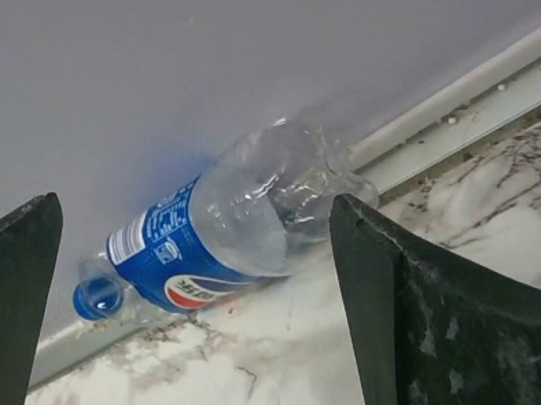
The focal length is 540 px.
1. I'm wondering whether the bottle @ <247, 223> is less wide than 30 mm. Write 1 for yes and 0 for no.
0
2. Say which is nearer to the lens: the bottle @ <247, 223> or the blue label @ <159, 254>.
The bottle
